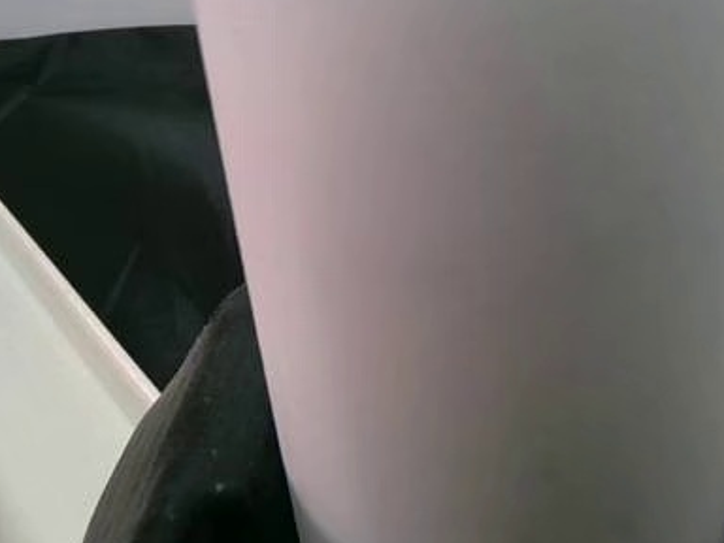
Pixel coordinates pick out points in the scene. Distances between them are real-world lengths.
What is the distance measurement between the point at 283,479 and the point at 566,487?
0.073ft

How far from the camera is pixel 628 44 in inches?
1.80

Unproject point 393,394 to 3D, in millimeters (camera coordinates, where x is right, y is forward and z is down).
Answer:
(2, 53, 8)

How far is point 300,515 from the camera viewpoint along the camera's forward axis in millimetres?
63

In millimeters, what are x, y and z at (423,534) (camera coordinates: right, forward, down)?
(5, 56, 19)

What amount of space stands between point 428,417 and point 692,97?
0.03m

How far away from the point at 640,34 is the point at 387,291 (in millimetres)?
23

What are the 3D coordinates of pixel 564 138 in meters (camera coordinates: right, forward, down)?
(0.013, 0.048, -0.009)

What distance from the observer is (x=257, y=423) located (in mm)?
62

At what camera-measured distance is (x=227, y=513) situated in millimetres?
58

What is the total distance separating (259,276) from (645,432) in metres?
0.03

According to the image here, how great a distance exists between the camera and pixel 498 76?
0.05 meters

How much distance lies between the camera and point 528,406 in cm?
5.2

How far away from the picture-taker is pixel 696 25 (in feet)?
0.15

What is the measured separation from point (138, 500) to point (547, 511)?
0.03 metres

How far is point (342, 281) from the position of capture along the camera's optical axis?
0.05 meters

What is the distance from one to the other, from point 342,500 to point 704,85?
0.129 feet

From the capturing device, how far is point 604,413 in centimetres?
5.3
